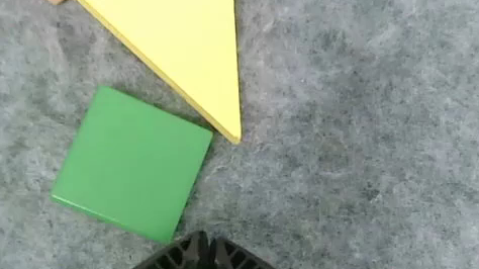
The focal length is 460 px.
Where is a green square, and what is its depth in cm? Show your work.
Position in the image: (131, 163)
Opposite edges: (74, 140), (190, 190)
Span in pixels = √((190 − 74)² + (190 − 140)²) = 126 px
Actual span ≈ 3.4 cm
Distance = focal length × actual span / span in pixels = 460 × 3.4 / 126 = 12.4 cm
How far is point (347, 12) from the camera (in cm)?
15.8
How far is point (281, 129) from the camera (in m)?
0.148
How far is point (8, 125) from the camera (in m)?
0.132
